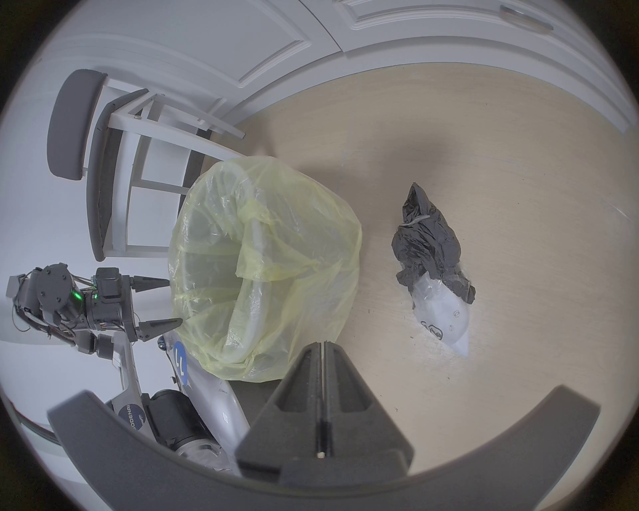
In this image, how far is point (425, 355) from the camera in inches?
9.81

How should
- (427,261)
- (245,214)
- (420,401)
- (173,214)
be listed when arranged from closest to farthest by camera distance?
(245,214) < (427,261) < (420,401) < (173,214)

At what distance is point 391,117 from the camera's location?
280 mm

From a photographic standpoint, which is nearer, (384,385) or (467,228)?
(467,228)

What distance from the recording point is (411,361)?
0.262 meters

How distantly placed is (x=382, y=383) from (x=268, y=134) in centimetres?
76.4

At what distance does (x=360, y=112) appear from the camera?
1.037 feet

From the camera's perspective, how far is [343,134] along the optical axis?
0.342 m

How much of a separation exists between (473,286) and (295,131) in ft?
1.810

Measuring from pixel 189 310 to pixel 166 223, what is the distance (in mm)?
976

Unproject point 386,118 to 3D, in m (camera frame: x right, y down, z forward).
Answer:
(0.139, -0.284, 0.286)

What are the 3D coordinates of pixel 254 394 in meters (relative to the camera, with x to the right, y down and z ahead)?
(-0.116, 0.248, 0.246)

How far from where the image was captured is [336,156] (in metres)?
0.354

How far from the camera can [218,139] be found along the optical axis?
0.761m

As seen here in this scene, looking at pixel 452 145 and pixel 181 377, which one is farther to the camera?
pixel 181 377

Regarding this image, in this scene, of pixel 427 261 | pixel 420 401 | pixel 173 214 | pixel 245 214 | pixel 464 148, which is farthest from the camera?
pixel 173 214

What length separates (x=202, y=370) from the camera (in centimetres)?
23.3

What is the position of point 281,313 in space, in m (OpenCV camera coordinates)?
(-0.028, 0.042, 0.121)

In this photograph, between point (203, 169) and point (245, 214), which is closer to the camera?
point (245, 214)

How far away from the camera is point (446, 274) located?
17.7 cm

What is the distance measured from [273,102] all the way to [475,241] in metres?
0.731

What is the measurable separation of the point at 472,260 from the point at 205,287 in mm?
406

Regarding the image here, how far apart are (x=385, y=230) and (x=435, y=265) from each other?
141mm
